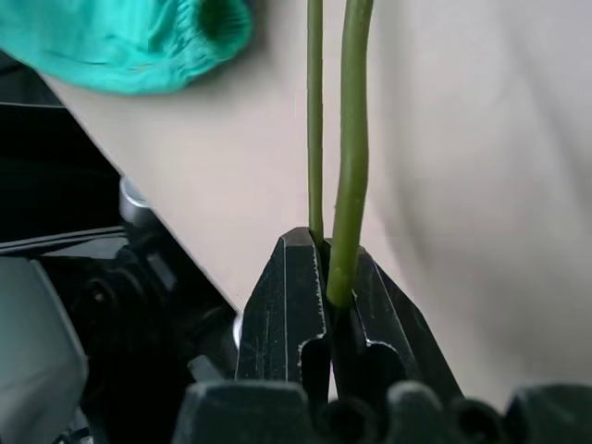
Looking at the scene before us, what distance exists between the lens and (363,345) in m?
0.061

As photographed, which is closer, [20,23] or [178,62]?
[178,62]

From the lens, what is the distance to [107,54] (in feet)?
0.632

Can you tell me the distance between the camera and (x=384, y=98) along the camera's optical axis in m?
0.130

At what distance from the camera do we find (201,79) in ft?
0.527

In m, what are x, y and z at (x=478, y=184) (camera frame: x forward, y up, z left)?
(0.116, 0.012, -0.059)

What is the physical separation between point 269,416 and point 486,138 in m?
0.105

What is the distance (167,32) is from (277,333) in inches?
5.84

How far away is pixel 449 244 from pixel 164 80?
13.7cm

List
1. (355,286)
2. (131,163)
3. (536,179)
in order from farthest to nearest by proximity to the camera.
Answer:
(131,163) → (536,179) → (355,286)

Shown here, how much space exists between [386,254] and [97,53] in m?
0.186

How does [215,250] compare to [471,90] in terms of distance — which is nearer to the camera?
[471,90]

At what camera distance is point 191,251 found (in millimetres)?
189

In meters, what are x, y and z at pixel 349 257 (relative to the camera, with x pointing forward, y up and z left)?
(0.065, -0.006, -0.010)

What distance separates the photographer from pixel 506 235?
0.370ft

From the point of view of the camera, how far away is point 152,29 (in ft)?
0.531

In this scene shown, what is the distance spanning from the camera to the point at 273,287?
0.068 m

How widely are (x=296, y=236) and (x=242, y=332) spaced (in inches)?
1.08

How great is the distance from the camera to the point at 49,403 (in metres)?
0.250

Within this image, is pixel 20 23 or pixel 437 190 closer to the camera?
pixel 437 190

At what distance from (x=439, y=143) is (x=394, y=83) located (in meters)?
0.027

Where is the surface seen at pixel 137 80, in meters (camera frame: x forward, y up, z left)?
(0.176, 0.068, 0.075)

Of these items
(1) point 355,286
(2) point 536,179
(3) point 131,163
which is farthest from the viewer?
(3) point 131,163
